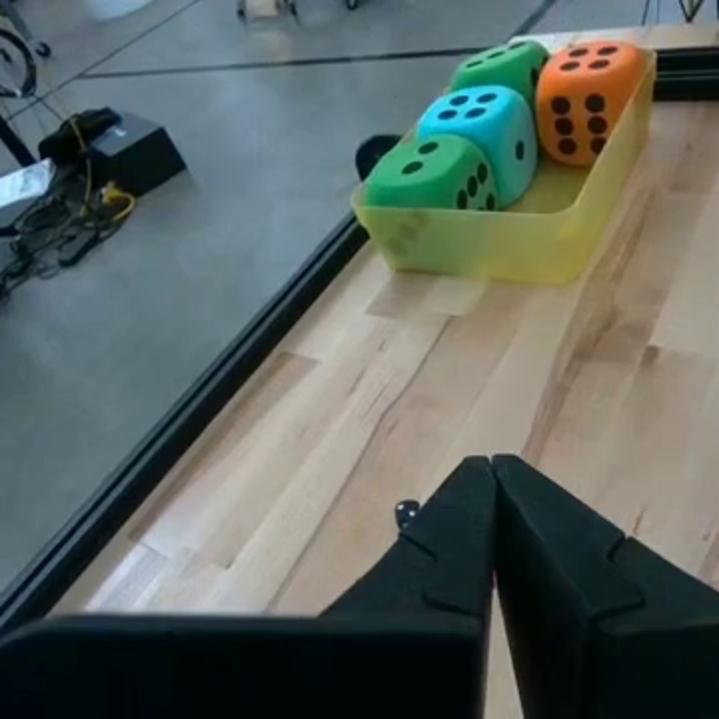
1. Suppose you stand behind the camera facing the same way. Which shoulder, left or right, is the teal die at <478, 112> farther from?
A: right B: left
B
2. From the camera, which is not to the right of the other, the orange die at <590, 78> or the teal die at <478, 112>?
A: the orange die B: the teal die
B
